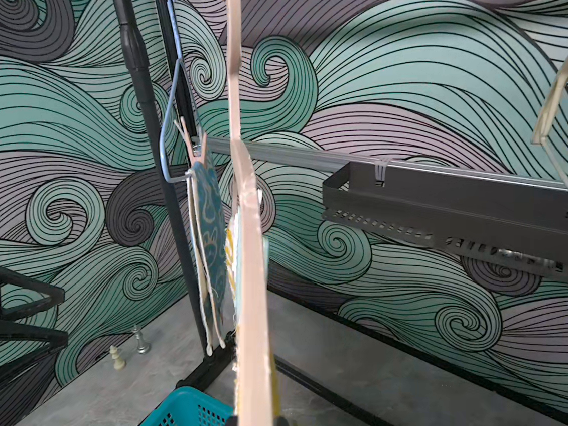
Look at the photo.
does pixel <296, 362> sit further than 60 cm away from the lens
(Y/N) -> Y.
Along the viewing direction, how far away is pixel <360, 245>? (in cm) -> 78.3 cm.
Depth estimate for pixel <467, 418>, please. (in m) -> 0.634 m.
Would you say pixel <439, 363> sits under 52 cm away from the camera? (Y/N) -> N.
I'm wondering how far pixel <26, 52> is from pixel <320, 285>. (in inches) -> 30.6 in.
